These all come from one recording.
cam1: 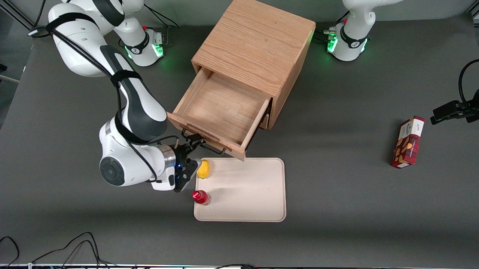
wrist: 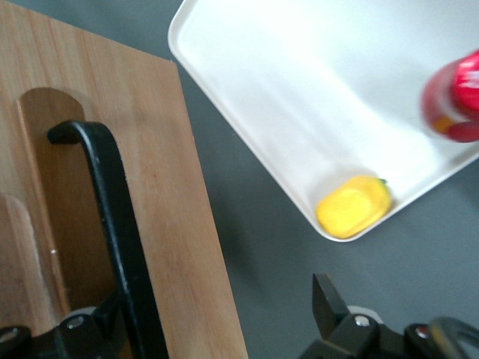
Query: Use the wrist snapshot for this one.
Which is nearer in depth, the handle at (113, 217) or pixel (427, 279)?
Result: The nearer to the camera, of the handle at (113, 217) and pixel (427, 279), is the handle at (113, 217).
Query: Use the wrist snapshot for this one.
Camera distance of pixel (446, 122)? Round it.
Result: The depth of pixel (446, 122) is 7 in.
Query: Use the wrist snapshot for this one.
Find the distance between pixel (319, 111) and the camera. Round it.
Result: Pixel (319, 111) sits 13 in from the camera.
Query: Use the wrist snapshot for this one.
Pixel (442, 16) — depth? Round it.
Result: Pixel (442, 16) has a depth from the camera of 11 in.
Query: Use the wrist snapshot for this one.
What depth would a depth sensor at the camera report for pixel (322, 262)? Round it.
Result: Looking through the camera, pixel (322, 262) is about 14 in away.
